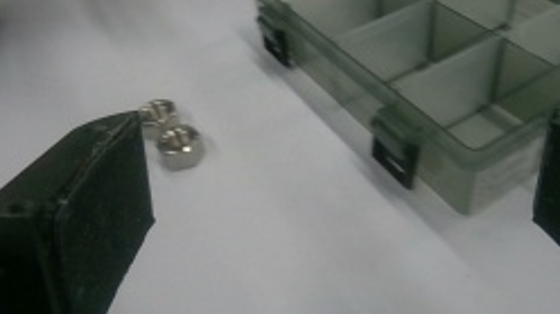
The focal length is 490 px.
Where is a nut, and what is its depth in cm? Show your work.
Location: (181, 141)
Opposite edges: (159, 146), (202, 146)
Apparent span = 202 - 159 = 43 px
Real span ≈ 2.2 cm
Depth = focal length × real span / apparent span = 490 × 2.2 / 43 = 25.1 cm
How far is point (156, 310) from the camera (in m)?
0.19
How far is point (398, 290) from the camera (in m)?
0.18
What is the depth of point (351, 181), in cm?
22.8
